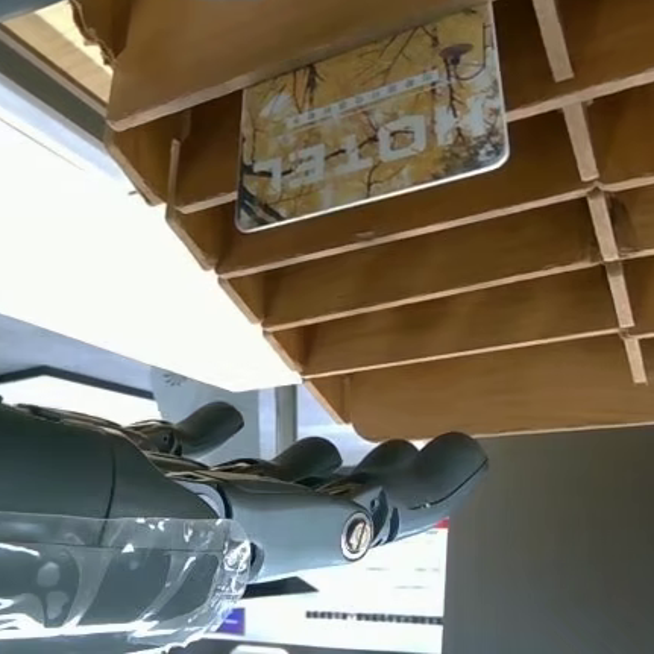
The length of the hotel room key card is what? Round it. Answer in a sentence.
I'd put the hotel room key card at 0.05 metres.
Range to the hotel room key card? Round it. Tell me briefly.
0.12 metres.
